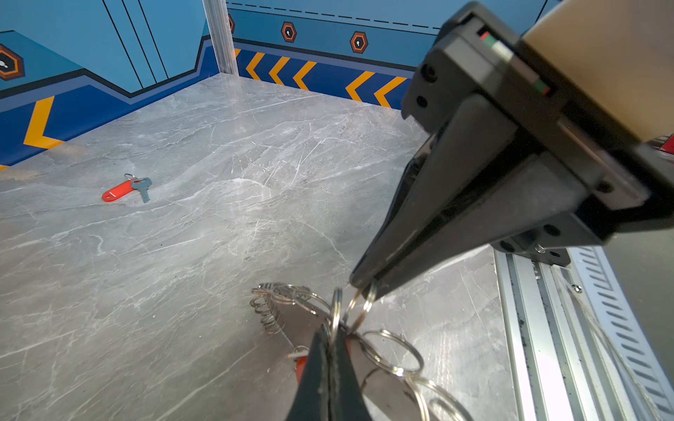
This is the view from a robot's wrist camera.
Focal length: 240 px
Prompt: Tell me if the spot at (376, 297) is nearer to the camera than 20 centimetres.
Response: yes

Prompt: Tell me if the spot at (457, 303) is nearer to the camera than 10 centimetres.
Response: no

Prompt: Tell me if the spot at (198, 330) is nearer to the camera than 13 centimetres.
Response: no

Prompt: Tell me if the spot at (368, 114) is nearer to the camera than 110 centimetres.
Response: yes

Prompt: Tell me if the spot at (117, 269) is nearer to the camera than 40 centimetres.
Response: yes

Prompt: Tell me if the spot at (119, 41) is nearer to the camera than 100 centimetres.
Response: yes

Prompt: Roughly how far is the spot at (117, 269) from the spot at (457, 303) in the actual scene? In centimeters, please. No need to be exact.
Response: Roughly 37 centimetres.

